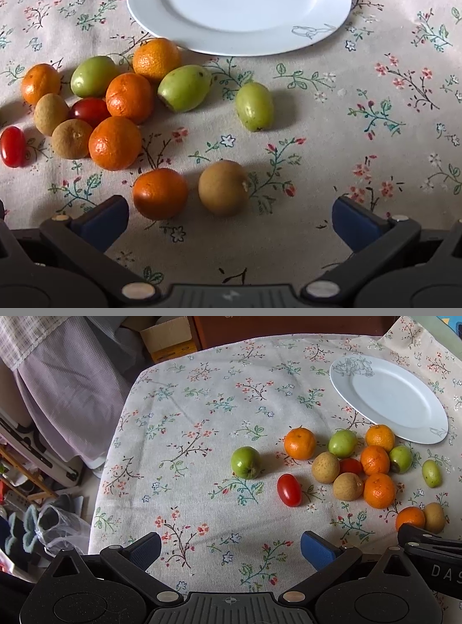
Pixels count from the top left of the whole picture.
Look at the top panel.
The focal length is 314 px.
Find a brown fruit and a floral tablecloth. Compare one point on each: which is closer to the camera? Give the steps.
Brown fruit: at (222, 187), depth ≈ 15.4 cm
Floral tablecloth: at (423, 103), depth ≈ 20.6 cm
Comparison: 15.4 < 20.6
Closer to the camera: brown fruit
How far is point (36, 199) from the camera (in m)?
0.170
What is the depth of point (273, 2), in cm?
25.7
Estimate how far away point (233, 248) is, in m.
0.159
